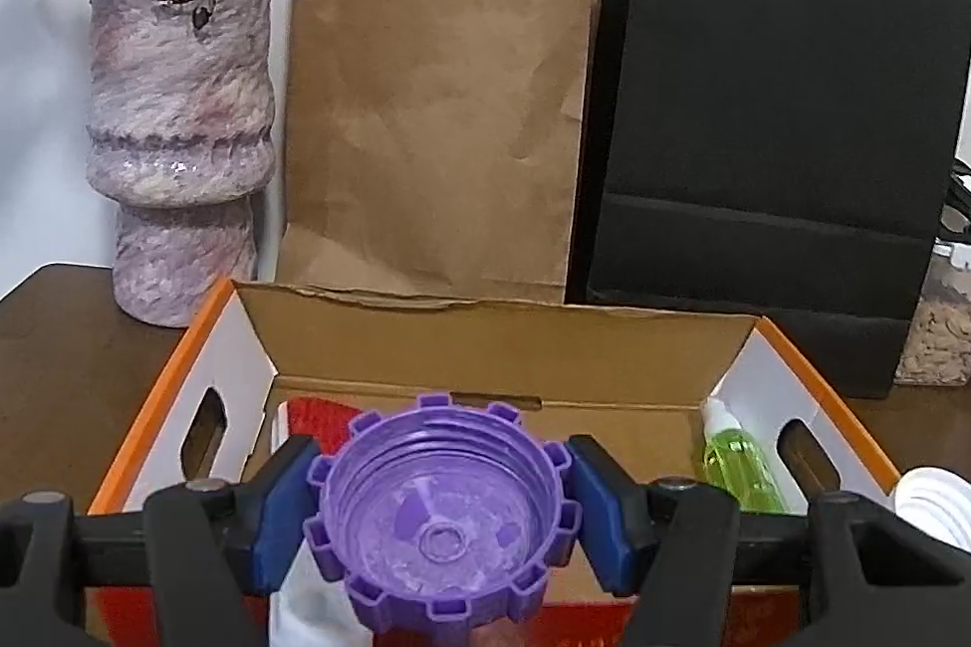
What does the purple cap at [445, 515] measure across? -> Just about 4.7 cm.
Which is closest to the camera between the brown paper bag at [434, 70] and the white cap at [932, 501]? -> That would be the white cap.
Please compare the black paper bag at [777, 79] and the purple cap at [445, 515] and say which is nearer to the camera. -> The purple cap is closer to the camera.
